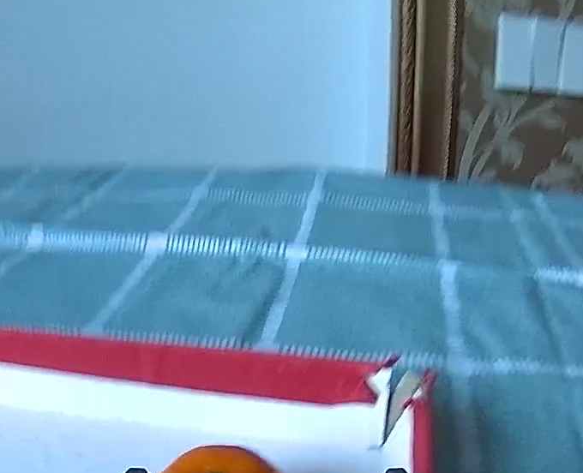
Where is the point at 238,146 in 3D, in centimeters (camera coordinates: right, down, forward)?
(-6.6, -11.5, 80.9)

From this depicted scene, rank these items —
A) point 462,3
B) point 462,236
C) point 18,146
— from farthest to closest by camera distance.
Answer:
1. point 18,146
2. point 462,3
3. point 462,236

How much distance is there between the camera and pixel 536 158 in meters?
0.780

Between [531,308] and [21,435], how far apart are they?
0.866 feet

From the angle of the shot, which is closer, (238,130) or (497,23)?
(497,23)

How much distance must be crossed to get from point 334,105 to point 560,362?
22.33 inches

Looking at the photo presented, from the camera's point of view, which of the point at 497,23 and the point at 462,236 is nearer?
the point at 462,236

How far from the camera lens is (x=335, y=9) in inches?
29.94

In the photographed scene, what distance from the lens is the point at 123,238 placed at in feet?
1.367

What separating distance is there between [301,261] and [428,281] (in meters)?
0.076

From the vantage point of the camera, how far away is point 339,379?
22.6 cm

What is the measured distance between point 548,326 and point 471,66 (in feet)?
1.591

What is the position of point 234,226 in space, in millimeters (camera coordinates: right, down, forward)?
(-38, -7, 434)

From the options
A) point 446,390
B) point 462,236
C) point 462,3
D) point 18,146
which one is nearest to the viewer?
point 446,390

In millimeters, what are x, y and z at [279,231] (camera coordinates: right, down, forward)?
(-8, -3, 425)

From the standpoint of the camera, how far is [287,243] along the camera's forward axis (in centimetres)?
40.8

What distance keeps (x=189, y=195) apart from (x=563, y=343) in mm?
301

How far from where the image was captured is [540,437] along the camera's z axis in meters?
0.236

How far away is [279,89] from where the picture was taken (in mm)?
789

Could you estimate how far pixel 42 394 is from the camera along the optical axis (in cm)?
24.0

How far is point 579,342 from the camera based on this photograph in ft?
0.991

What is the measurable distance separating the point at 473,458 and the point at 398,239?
0.682 feet

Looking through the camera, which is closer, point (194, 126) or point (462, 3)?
point (462, 3)
